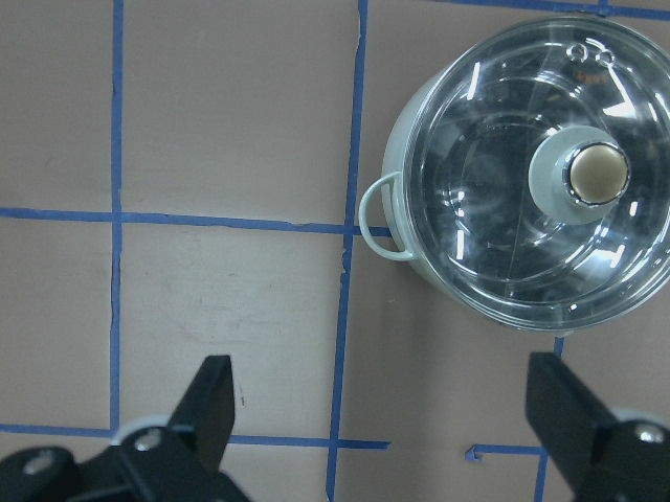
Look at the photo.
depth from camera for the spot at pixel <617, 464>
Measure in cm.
roughly 8.9 centimetres
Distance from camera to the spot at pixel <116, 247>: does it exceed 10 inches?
yes
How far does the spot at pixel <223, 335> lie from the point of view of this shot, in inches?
roughly 20.3 inches
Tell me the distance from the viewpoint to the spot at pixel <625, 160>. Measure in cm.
roughly 31.5 centimetres
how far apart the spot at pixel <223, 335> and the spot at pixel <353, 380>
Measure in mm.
roughly 146 millimetres
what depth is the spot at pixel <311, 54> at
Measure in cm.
roughly 48.3 centimetres
